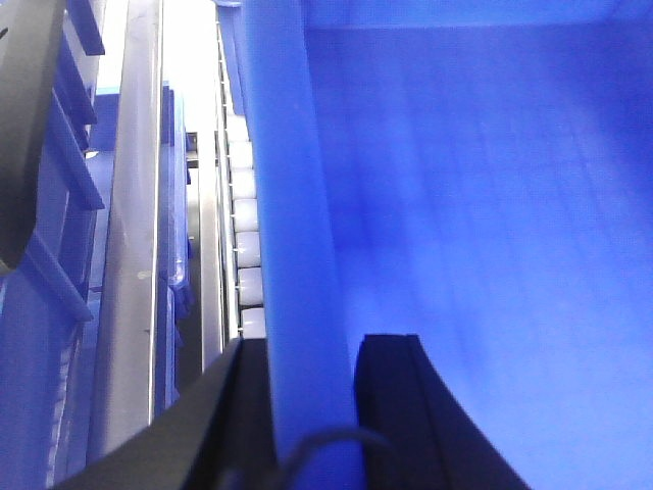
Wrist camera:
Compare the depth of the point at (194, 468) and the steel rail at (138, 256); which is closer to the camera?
the point at (194, 468)
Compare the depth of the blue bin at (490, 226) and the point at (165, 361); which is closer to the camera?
the blue bin at (490, 226)
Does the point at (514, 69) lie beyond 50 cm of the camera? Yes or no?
no
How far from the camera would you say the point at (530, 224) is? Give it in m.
0.291 m
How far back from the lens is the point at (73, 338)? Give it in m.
0.329 m
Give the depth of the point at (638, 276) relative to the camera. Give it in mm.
287 mm
